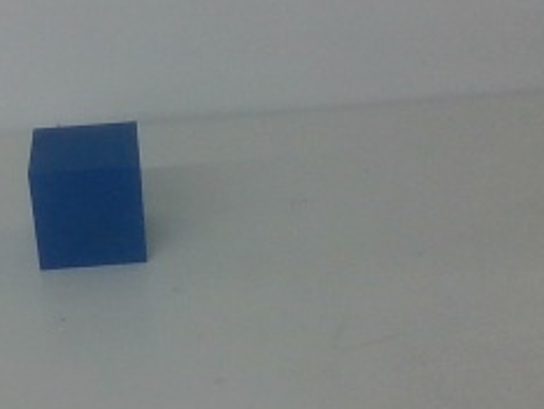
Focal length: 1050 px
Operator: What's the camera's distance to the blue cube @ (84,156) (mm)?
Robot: Roughly 478 mm.
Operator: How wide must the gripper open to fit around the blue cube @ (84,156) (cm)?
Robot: Just about 5 cm.
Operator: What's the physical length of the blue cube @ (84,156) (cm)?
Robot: I'd put the blue cube @ (84,156) at 7 cm.
